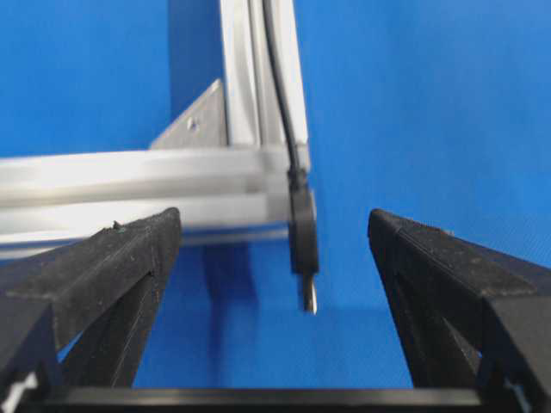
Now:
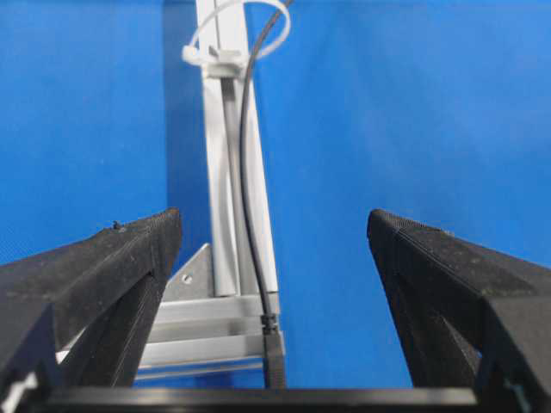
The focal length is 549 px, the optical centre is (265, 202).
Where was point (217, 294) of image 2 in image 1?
[231, 142]
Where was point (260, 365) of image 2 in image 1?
[285, 233]
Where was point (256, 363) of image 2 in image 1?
[280, 230]
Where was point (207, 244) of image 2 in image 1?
[218, 84]
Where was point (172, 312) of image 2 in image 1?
[174, 165]
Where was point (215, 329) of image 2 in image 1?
[229, 187]
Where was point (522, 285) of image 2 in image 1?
on the gripper
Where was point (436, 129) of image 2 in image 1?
out of view
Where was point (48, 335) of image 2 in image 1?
on the gripper
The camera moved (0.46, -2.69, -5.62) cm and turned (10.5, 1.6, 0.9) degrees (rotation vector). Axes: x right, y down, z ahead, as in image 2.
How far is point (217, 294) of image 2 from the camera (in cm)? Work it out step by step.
Same point in image 1: (231, 142)
Lens distortion: small
With the camera's turn undone = (231, 142) rotated by (-10.5, -1.6, -0.9) degrees = (216, 244)
Shift in y = 244 - 294 = -50 px
Pixels from centre = 244 - 202 = 42 px
Depth = (focal length × move down - pixels from centre × move ahead) / shift = (549 × (-2.69) - 42 × (-5.62)) / (-50) = (-1476.81 - (-236.04)) / (-50) = -1240.77 / (-50) = 24.8 cm
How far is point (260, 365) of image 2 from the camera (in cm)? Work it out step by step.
Same point in image 1: (285, 233)
Lens distortion: small
With the camera's turn undone = (285, 233) rotated by (-10.5, -1.6, -0.9) degrees = (271, 336)
Shift in y = 336 - 365 = -29 px
Pixels from centre = 336 - 202 = 134 px
Depth = (focal length × move down - pixels from centre × move ahead) / shift = (549 × (-2.69) - 134 × (-5.62)) / (-29) = (-1476.81 - (-753.08)) / (-29) = -723.73 / (-29) = 25.0 cm
